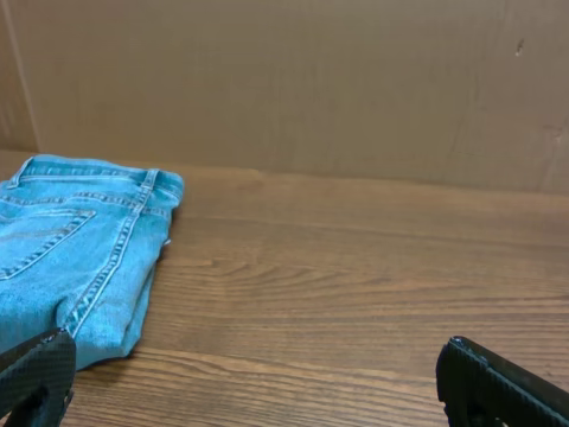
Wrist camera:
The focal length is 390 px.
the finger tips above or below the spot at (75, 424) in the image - above
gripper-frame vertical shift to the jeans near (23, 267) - down 9.7 cm
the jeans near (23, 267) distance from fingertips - 27.5 cm
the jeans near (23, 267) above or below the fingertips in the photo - above
